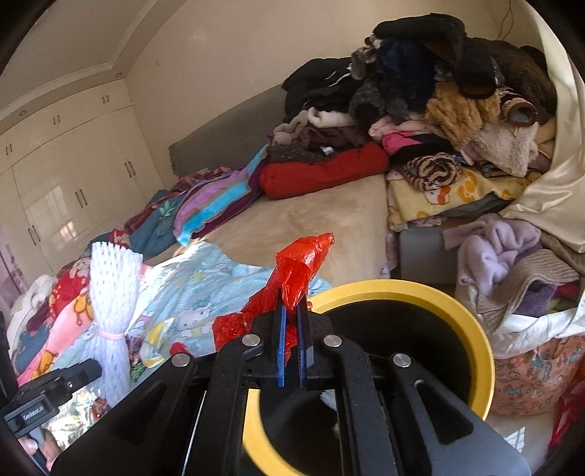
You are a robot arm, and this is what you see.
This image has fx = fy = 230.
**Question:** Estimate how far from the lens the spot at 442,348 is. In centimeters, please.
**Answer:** 20.7 centimeters.

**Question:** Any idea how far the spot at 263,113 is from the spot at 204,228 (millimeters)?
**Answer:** 1075 millimeters.

